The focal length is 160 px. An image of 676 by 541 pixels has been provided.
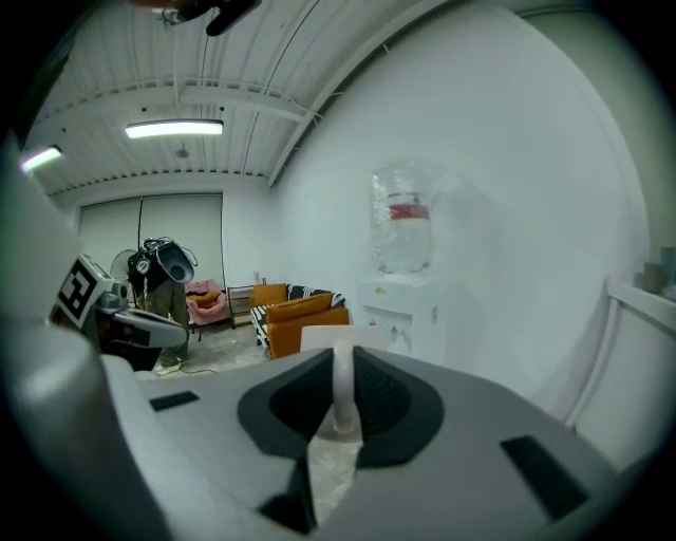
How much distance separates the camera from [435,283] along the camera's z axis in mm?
522

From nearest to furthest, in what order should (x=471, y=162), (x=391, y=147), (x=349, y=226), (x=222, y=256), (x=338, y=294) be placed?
(x=471, y=162) → (x=391, y=147) → (x=349, y=226) → (x=338, y=294) → (x=222, y=256)

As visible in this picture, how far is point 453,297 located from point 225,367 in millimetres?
1982

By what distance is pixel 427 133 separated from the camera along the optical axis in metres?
0.659

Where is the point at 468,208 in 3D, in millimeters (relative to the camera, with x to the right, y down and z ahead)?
(574, -274, 587)

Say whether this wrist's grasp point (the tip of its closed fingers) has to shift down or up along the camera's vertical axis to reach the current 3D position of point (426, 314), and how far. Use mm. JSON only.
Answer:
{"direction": "down", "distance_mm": 100}

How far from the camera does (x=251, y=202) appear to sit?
2.824m

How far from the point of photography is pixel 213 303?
7.017 ft

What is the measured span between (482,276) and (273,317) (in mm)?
1229

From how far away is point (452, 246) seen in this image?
0.669 meters

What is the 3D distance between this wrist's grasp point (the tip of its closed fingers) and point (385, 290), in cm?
48.7

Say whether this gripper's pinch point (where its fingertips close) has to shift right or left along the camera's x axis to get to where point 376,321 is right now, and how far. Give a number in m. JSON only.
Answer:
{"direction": "right", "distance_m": 0.150}

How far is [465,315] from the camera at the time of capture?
63.4 cm

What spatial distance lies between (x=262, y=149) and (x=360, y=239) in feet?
8.039

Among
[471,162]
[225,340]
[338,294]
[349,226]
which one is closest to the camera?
[471,162]

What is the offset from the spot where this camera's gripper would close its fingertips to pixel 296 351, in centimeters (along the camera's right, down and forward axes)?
(-33.3, 56.3, 98.7)

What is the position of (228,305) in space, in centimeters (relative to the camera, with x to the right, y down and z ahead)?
(-190.7, 62.2, 233.4)

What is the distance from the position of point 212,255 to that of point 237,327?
142.4cm

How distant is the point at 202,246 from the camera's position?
2424 mm

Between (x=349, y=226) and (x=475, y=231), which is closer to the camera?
(x=475, y=231)

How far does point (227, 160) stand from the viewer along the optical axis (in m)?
2.131

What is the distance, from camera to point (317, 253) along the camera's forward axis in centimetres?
172.9

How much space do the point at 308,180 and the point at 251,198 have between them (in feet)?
5.838

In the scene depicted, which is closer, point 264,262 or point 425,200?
point 425,200

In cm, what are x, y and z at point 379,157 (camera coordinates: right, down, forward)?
(26.0, -76.0, 94.8)

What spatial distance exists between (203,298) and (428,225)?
2923 millimetres
